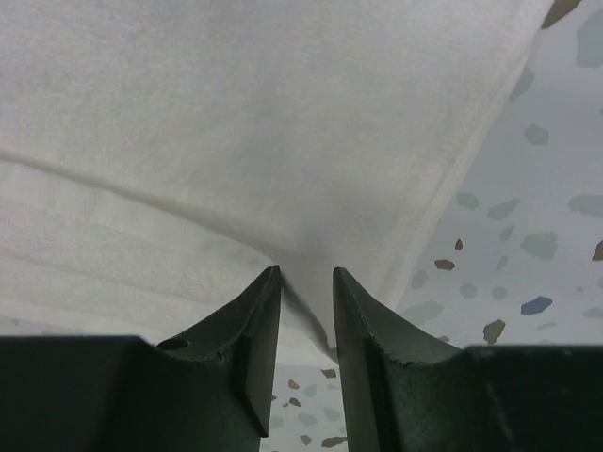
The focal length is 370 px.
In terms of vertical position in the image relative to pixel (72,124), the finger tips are further down.
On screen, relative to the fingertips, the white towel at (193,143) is higher.
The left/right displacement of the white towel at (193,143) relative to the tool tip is 4.4 centimetres to the left.
